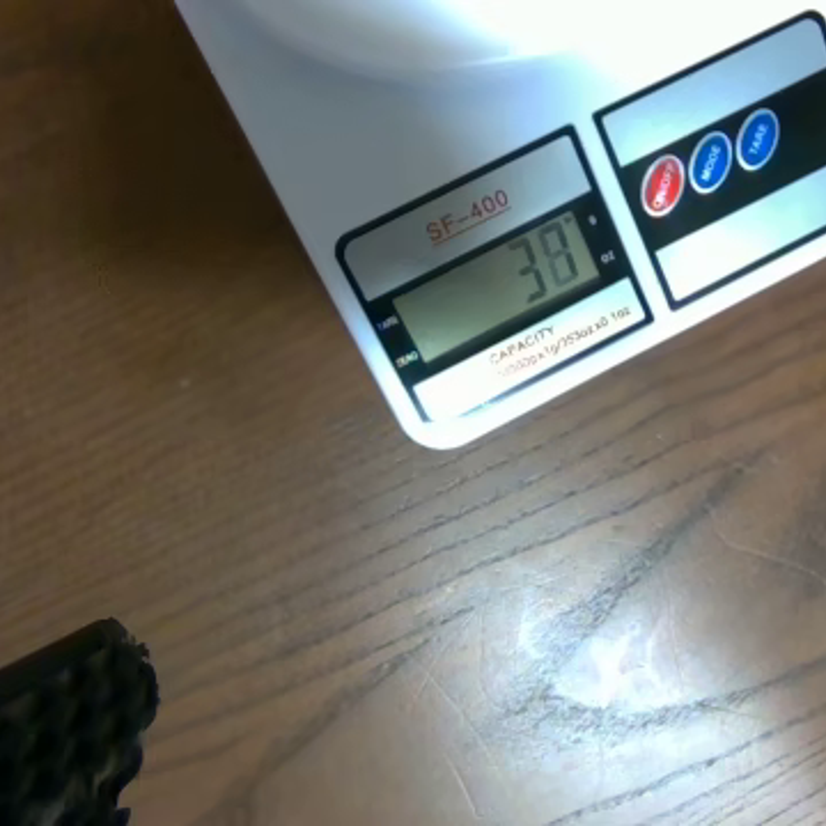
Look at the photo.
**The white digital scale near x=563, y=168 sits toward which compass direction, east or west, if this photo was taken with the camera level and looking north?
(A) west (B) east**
B

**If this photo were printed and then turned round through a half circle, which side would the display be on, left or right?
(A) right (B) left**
B

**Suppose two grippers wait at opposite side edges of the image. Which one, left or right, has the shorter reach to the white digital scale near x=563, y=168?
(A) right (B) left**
A

